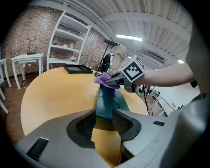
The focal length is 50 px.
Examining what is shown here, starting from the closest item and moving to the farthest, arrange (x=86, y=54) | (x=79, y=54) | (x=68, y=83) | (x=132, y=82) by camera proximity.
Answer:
(x=132, y=82) → (x=68, y=83) → (x=79, y=54) → (x=86, y=54)

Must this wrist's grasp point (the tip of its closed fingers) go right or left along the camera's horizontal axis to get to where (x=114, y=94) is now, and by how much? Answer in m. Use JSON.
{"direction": "right", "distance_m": 0.035}

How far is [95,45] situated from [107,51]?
114.9 centimetres

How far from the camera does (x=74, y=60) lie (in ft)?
4.69

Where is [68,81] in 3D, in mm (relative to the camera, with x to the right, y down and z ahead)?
(-255, -15, 303)

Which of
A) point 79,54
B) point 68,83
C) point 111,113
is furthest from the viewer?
point 79,54

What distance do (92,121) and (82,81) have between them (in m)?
0.33

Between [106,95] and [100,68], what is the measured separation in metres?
2.70

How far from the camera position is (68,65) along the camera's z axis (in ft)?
1.70

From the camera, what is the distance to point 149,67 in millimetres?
3529

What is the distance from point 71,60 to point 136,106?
1.96m

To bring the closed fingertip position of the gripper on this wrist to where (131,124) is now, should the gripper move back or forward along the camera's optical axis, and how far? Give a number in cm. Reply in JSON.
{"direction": "back", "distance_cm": 5.8}

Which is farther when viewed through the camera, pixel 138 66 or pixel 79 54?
pixel 79 54

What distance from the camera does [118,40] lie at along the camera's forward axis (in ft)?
8.56

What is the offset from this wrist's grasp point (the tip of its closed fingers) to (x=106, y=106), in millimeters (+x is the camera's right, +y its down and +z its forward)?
(-2, 18, 35)

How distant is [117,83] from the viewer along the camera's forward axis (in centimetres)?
23.4

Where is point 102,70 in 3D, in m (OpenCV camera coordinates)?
(-0.125, -0.693, 2.644)

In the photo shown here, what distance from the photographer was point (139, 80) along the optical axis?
179mm

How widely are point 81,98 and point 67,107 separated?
0.266 ft

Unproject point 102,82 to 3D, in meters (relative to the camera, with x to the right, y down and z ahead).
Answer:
(-0.014, -0.003, 0.270)

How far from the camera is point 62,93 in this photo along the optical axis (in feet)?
0.65

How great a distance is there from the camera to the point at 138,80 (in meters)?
0.18

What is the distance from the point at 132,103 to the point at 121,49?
52.6 centimetres

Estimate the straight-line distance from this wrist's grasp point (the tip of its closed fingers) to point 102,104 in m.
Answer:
0.04

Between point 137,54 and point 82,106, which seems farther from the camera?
point 137,54

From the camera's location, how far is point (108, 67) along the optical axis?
2.62m

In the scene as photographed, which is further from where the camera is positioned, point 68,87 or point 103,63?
point 103,63
